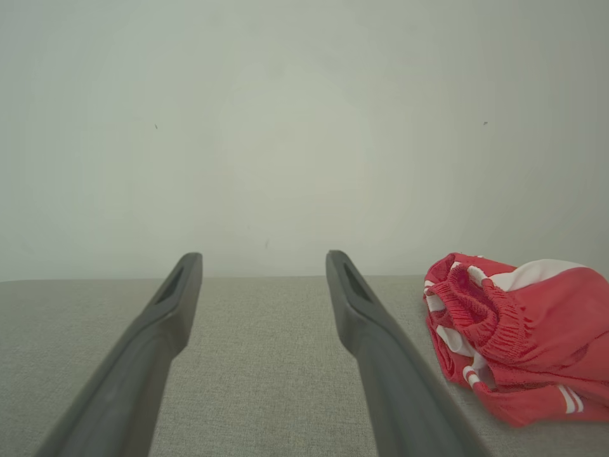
Let me know the depth of point (491, 423). (in meters) Number only.
0.226

What's the camera depth reading for point (564, 253) in meters? Number only.
0.604

From the camera's viewpoint, is point (551, 424) closer in than point (190, 66)? True or false?
true

Looking at this photo, what's the depth of point (117, 22) in meters? Number only.
0.532

What's the z-distance of point (10, 385) from the camera in meters? Number only.
0.252

Please give distance of point (117, 22) from point (10, 385). (in meters) Number only.
0.581

What's the distance to point (472, 312) from the camera position in meters? Number only.
0.264

